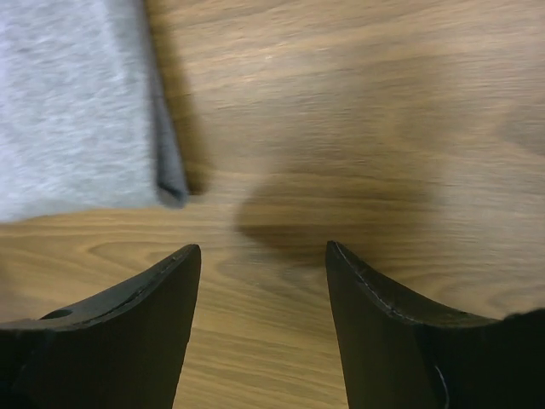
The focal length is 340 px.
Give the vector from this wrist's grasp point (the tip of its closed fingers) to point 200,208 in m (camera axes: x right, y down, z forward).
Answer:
(-0.032, -0.019, 0.019)

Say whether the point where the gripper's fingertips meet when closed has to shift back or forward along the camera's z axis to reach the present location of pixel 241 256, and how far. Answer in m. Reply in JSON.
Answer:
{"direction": "forward", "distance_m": 0.020}

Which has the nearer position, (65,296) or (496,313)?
(496,313)

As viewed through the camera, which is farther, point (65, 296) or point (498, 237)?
point (65, 296)

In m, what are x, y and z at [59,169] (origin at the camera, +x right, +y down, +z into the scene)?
(-0.103, -0.018, 0.160)

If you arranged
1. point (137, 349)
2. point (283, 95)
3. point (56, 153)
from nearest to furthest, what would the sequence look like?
point (137, 349), point (283, 95), point (56, 153)

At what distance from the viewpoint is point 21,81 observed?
163 millimetres

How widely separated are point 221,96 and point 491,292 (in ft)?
0.451

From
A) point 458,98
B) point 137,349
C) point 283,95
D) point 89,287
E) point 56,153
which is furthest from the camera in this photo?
point 89,287

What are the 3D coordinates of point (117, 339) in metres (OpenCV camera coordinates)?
(-0.033, 0.028, 0.071)

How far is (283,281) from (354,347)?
7.0 cm

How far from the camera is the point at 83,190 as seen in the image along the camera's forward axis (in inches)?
6.21

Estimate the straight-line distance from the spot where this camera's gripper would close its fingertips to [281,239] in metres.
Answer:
0.013

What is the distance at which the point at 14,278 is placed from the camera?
247 millimetres

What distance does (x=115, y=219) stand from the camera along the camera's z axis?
19.1 centimetres

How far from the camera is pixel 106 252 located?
0.667 feet

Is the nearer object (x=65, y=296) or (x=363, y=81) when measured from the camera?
(x=363, y=81)

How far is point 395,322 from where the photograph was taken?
65mm

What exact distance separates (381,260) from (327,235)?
2.5 cm

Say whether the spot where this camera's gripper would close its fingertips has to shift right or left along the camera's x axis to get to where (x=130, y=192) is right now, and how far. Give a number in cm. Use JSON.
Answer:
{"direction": "left", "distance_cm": 5.7}

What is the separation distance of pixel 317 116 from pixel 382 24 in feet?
0.127

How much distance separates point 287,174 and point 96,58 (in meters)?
0.097

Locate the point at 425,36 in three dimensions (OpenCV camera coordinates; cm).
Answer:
(5.1, -5.8, 11.3)

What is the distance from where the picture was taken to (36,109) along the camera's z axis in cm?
16.5

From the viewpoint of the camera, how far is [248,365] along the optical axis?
194 mm

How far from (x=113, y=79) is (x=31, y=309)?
0.208m

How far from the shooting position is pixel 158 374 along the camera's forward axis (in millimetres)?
95
